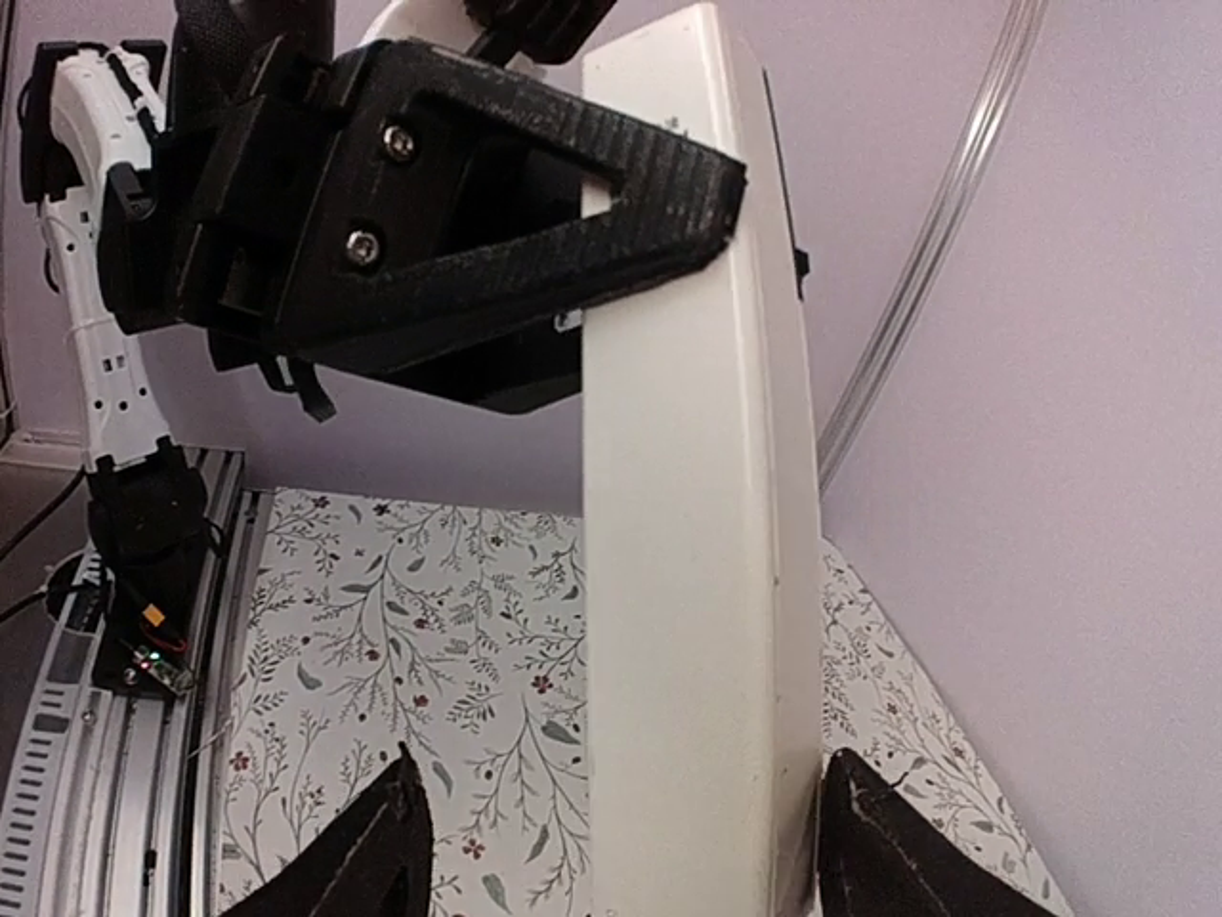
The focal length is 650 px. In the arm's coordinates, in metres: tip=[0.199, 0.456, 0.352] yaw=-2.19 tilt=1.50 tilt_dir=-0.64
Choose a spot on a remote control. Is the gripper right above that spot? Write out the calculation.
Remote control: pixel (697, 554)
Spot straight below the gripper: (622, 788)
Error right in the image ≈ -0.003 m
Error up in the image ≈ 0.010 m
Image right, in the arm's axes = (cos(yaw), sin(yaw)) = (cos(-2.19), sin(-2.19)) = (-0.580, -0.814)
Image up, in the arm's axes = (-sin(yaw), cos(yaw)) = (0.814, -0.580)
Move = error right × image right + error up × image up = -0.003 × (-0.580, -0.814) + 0.010 × (0.814, -0.580) = (0.010, -0.003) m
Target = tip + move = (0.199, 0.456) + (0.010, -0.003) = (0.209, 0.453) m
Distance to move = √(0.010² + (-0.003)²) = 0.010 m
Lined up (within 0.02 m)? 0.010 < 0.02, so yes
